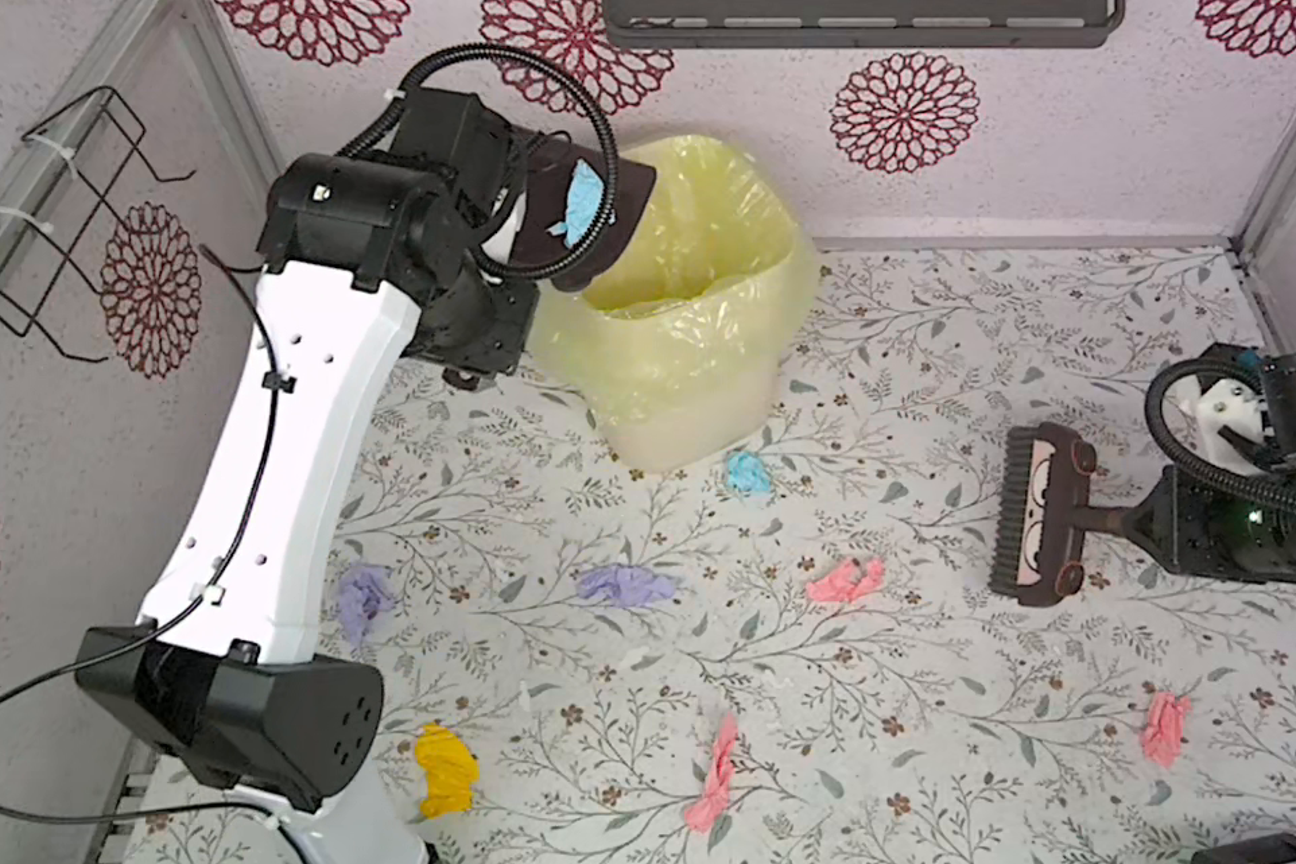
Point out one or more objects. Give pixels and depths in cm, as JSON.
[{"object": "bin with yellow-green bag", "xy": [685, 340], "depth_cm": 81.2}, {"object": "pink paper scrap", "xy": [853, 580], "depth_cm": 94.6}, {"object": "pink paper scrap long", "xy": [703, 816], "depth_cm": 81.4}, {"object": "pink paper scrap", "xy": [1165, 715], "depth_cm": 86.4}, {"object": "yellow paper scrap", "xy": [451, 771], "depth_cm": 83.4}]
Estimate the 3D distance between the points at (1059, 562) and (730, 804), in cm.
33.5
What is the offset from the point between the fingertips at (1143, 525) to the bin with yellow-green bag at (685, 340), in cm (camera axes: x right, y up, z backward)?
-33.0, 13.1, -10.1
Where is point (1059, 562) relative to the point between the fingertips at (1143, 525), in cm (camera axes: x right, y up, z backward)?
-3.2, -4.5, -8.3
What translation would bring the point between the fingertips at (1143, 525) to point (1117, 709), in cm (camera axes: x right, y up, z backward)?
4.8, -19.5, -17.4
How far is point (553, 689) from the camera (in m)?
0.897
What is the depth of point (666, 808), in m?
0.829
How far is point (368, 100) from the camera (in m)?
1.109
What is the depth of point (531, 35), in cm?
105.4
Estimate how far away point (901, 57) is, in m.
1.094
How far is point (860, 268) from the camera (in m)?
1.221
